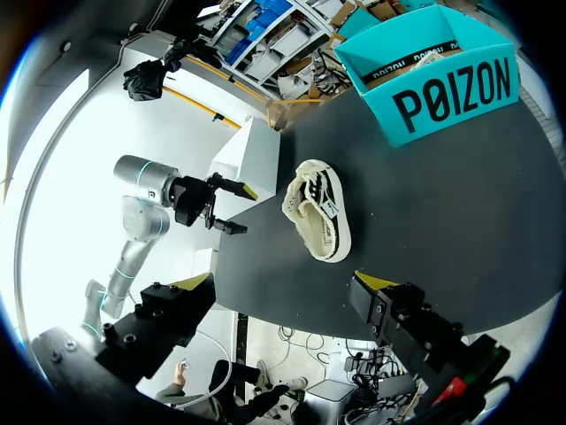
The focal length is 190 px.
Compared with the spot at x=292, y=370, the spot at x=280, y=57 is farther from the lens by 2 feet.
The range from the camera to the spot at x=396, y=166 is 1 foot.
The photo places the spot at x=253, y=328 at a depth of 5 feet.
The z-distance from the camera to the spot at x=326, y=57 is 4 feet.
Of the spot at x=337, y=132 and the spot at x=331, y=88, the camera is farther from the spot at x=331, y=88.
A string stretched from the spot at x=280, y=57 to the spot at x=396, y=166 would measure 7 feet.
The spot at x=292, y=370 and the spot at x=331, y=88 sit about 8 feet from each other.
